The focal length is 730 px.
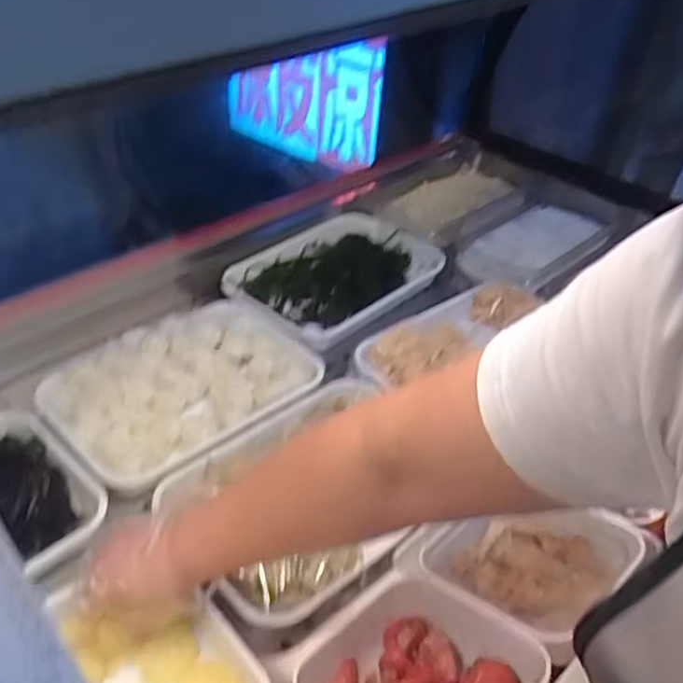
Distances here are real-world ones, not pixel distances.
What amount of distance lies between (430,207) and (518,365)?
92.0cm

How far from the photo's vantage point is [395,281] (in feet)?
3.394

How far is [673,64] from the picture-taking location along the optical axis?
1590mm

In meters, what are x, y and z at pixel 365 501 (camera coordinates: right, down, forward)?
(0.014, 0.098, 0.441)

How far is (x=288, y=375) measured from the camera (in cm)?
84.0

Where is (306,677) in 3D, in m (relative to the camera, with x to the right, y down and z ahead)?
(-0.027, 0.256, 0.544)

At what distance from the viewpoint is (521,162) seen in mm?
1365

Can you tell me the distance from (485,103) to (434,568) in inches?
36.61

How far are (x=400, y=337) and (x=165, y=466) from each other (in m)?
0.327

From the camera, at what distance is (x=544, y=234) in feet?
3.716

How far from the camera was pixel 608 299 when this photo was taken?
0.298 meters

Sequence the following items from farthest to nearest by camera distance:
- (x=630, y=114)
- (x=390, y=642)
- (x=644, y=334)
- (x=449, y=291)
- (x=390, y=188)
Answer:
(x=630, y=114) → (x=390, y=188) → (x=449, y=291) → (x=390, y=642) → (x=644, y=334)

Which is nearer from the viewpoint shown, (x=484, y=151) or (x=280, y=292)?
(x=280, y=292)

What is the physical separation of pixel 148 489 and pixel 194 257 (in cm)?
37.7

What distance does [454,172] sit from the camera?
1.258 metres

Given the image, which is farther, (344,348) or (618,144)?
(618,144)

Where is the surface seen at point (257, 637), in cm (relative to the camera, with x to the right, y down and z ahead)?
(-7.2, 25.7, 62.0)

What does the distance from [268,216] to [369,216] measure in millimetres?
169

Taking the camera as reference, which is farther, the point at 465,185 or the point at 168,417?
the point at 465,185

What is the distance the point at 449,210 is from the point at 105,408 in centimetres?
70.7

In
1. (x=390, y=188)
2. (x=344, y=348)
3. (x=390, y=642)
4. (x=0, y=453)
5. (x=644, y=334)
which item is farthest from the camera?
(x=390, y=188)

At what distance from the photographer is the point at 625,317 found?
0.286 metres

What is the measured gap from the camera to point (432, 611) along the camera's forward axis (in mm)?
588
